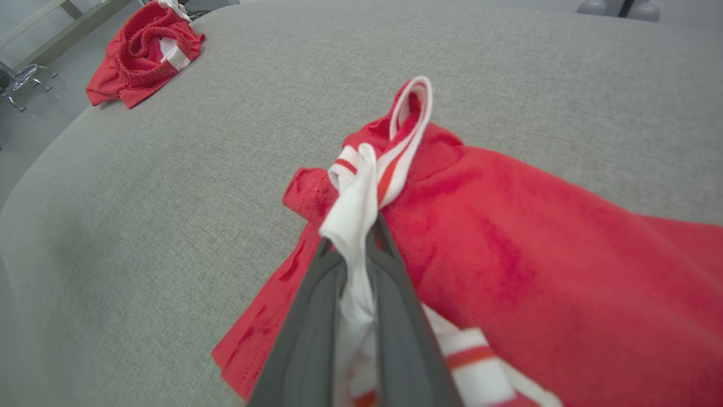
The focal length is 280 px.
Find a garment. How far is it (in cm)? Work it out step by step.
Position in the image: (154, 47)
Edge pixels: (118, 32), (162, 85)
Apparent size = √((162 − 118)² + (85 − 32)²) = 69 px
True size ≈ 8.3 cm
Depth = focal length × true size ÷ apparent size = 280 × 8.3 ÷ 69 = 33.7 cm
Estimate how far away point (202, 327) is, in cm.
15.7
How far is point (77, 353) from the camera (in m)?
0.18
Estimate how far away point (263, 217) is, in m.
0.18
